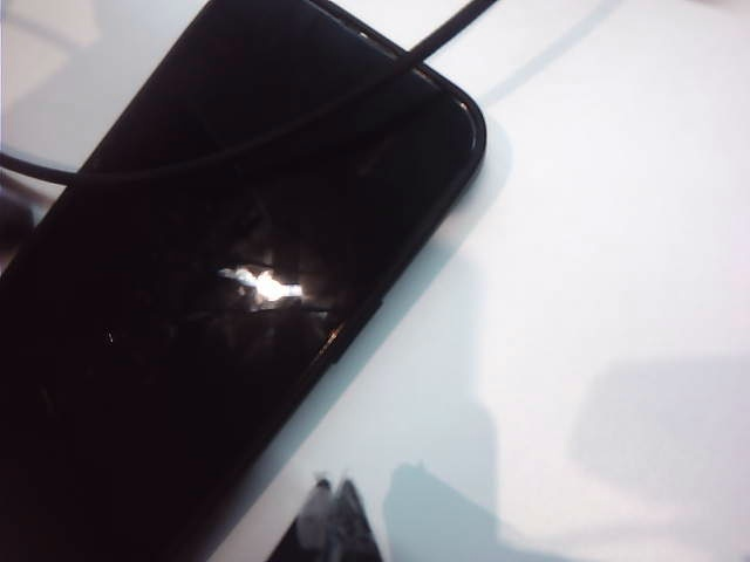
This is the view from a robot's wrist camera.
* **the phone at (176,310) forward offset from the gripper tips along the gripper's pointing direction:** 0.048 metres
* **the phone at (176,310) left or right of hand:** left
